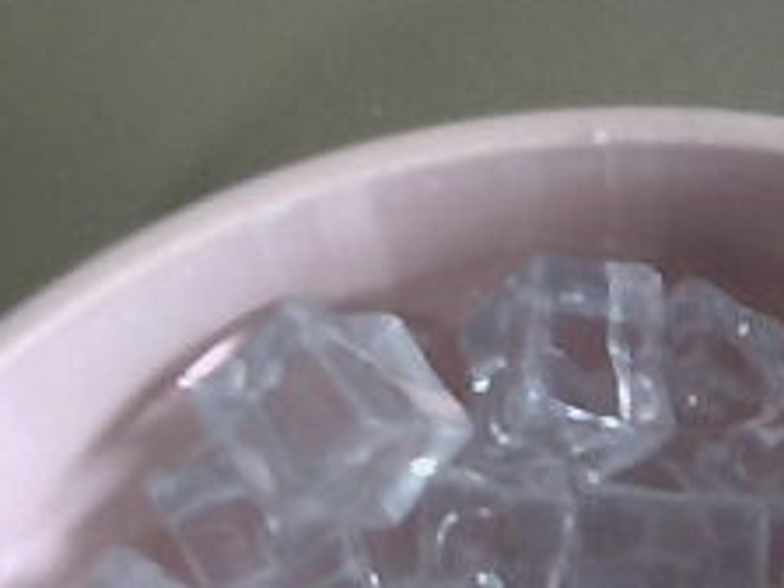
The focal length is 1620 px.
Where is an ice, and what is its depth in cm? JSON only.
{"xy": [565, 344], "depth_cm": 20.3}
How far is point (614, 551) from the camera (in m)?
0.200
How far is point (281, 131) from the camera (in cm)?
25.3
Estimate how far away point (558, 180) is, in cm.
17.1
